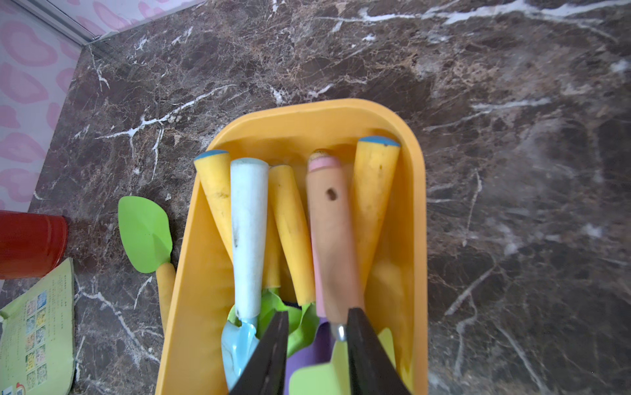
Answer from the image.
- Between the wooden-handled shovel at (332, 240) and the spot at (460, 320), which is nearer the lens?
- The wooden-handled shovel at (332, 240).
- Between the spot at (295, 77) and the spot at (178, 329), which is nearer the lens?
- The spot at (178, 329).
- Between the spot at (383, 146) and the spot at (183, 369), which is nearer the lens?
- The spot at (383, 146).
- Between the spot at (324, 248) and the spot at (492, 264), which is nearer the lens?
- The spot at (324, 248).
